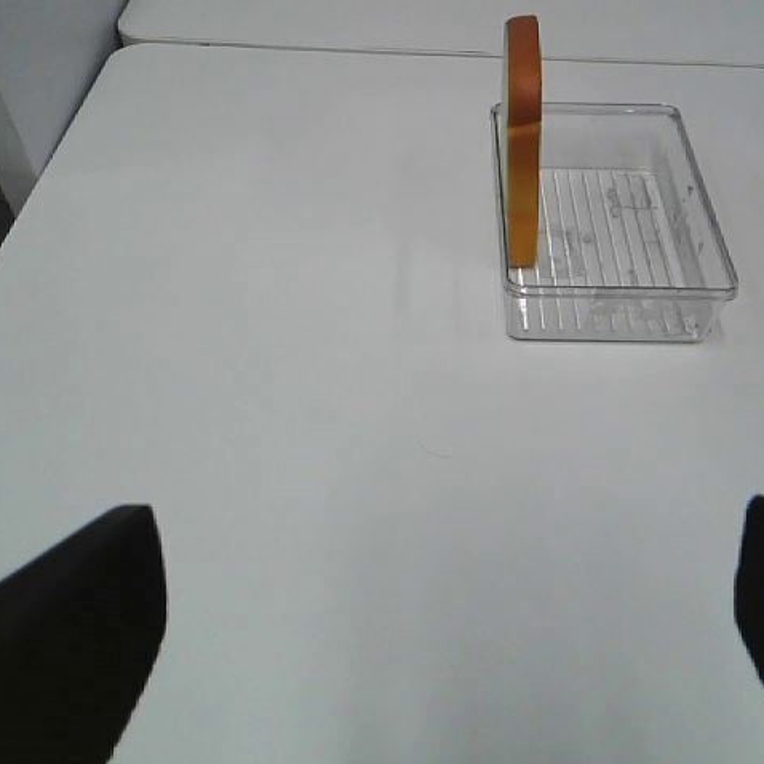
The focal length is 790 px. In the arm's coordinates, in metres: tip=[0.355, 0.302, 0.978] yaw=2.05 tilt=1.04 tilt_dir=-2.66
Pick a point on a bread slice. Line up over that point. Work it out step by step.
Bread slice: pixel (521, 64)
Where the gripper would land: below the picture
Error right in the picture ~ 0.045 m
Error up in the picture ~ 0.355 m
Picture right, in the arm's axes = (cos(yaw), sin(yaw)) = (cos(2.05), sin(2.05)) = (-0.461, 0.887)
Picture up, in the arm's axes = (-sin(yaw), cos(yaw)) = (-0.887, -0.461)
Move = error right * picture right + error up * picture up = 0.045 * (-0.461, 0.887) + 0.355 * (-0.887, -0.461) = (-0.336, -0.124) m
New position = tip + move = (0.355, 0.302) + (-0.336, -0.124) = (0.019, 0.178) m
Distance to move = sqrt((-0.336)**2 + (-0.124)**2) = 0.358 m
Already lined up (within 0.02 m)? 0.358 >= 0.02, so no
